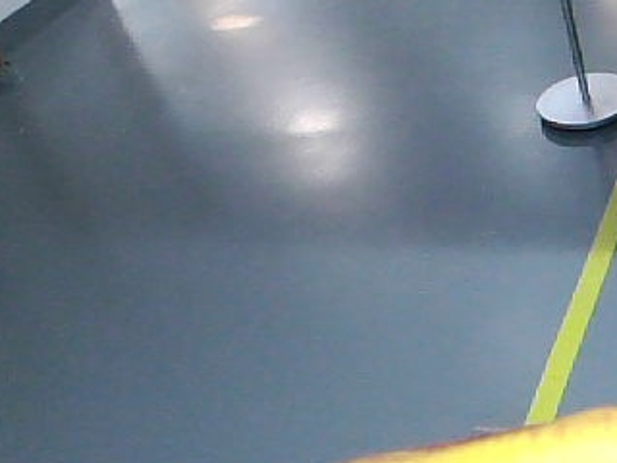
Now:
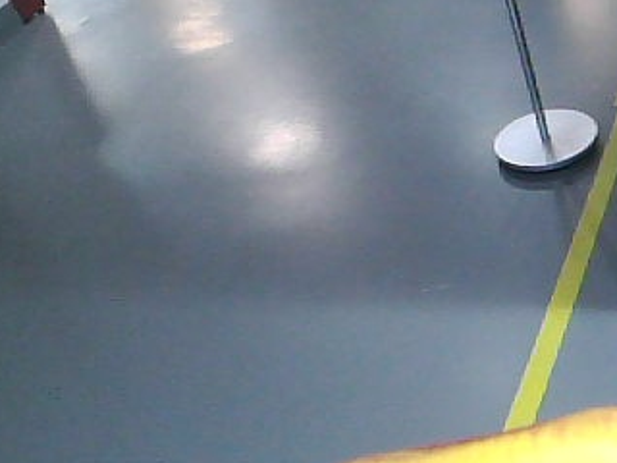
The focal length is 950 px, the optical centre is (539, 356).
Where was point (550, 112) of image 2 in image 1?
[591, 75]
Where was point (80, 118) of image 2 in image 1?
[139, 82]
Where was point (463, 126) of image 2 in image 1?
[506, 89]
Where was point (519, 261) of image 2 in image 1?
[562, 209]
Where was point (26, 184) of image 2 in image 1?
[91, 141]
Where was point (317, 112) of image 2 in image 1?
[364, 77]
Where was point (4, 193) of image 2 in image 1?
[71, 150]
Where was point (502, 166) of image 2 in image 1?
[544, 125]
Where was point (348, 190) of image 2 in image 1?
[397, 146]
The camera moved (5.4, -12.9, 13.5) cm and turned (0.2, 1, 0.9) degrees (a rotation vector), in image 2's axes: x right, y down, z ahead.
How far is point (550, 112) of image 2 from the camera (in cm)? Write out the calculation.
Same point in image 1: (591, 75)
Lens distortion: small
Without the rotation = (591, 75) rotated by (-0.2, -1, -0.9) degrees = (570, 78)
Disparity in y = 78 - 112 = -34 px
Pixels from centre = 78 - 356 = -278 px
Depth = (focal length * move down - pixels from centre * move ahead) / disparity = (950 * (-12.9) - (-278) * 13.5) / (-34) = (-12255 - (-3753)) / (-34) = -8502 / (-34) = 250.1 cm
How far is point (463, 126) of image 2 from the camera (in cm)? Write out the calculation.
Same point in image 1: (506, 89)
Lens distortion: small
Without the rotation = (506, 89) rotated by (-0.2, -1, -0.9) degrees = (485, 93)
Disparity in y = 93 - 126 = -33 px
Pixels from centre = 93 - 356 = -263 px
Depth = (focal length * move down - pixels from centre * move ahead) / disparity = (950 * (-12.9) - (-263) * 13.5) / (-33) = (-12255 - (-3550.5)) / (-33) = -8704.5 / (-33) = 263.8 cm
